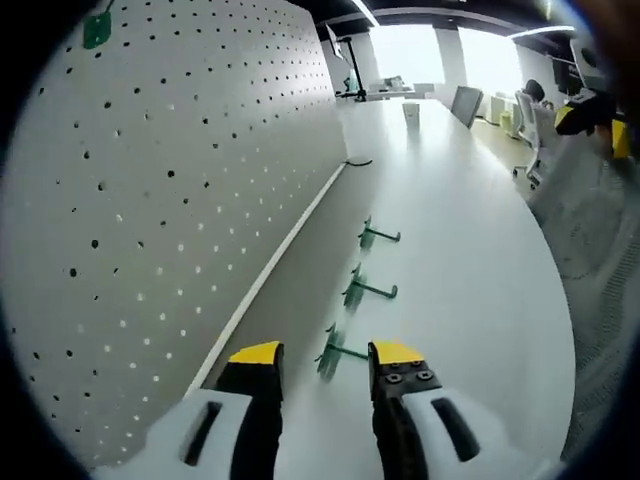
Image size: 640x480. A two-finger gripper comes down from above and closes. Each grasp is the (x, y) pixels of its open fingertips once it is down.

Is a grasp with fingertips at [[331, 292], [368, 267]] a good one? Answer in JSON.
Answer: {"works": true}

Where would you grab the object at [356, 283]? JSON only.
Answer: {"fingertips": [[337, 275], [384, 308]]}

